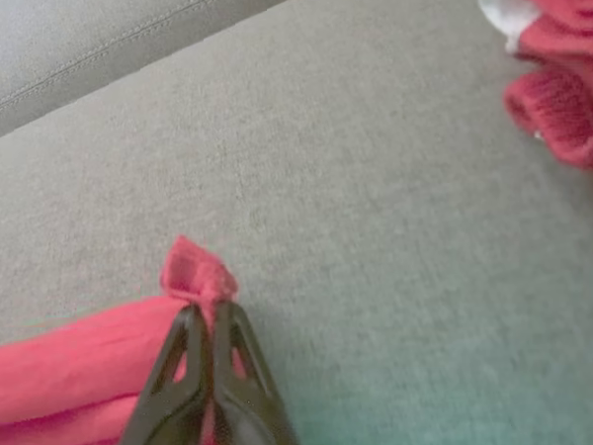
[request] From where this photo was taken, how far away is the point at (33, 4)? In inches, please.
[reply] Roughly 21.4 in from the viewpoint.
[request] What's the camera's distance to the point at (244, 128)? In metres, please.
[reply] Approximately 0.228 m.
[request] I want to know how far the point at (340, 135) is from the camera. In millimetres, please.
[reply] The depth is 204 mm.
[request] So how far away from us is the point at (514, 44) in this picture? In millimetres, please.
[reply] About 179 mm from the camera.
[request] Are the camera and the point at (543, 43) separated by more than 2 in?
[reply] Yes.
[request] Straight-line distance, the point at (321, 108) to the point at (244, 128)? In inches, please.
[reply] Estimated: 1.4 in.
